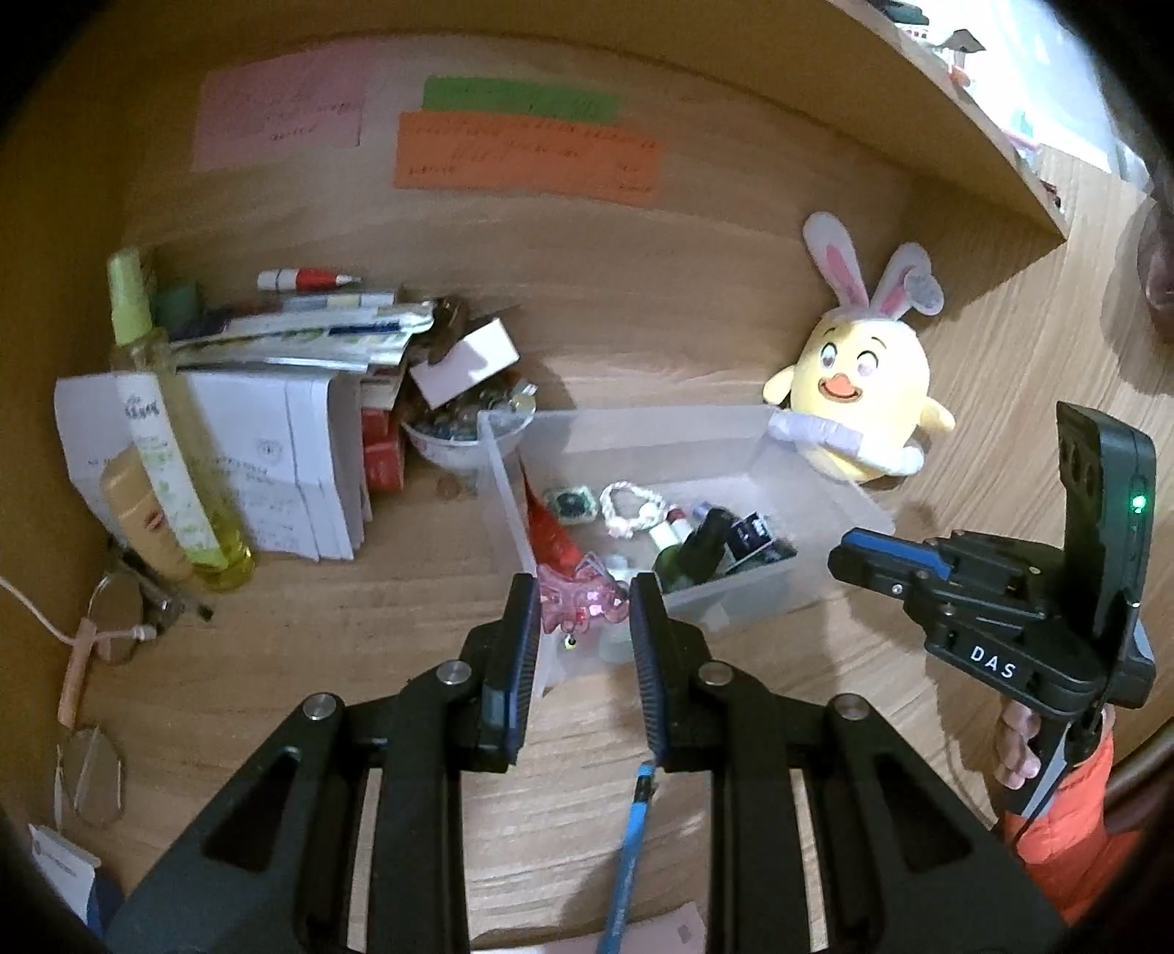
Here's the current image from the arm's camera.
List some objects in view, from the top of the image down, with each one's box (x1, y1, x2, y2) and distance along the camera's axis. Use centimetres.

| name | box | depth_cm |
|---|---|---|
| green sticky note | [423, 76, 620, 124] | 24.0 |
| orange sticky note | [394, 111, 661, 205] | 25.7 |
| yellow plush toy | [763, 213, 955, 482] | 36.6 |
| red marker | [257, 268, 361, 292] | 27.0 |
| folded white paper | [54, 371, 366, 559] | 20.5 |
| clear plastic bin | [478, 405, 893, 693] | 39.2 |
| white bowl | [403, 415, 533, 476] | 31.3 |
| beaded bracelet | [599, 481, 667, 539] | 32.3 |
| small dark green bottle | [653, 507, 737, 594] | 22.4 |

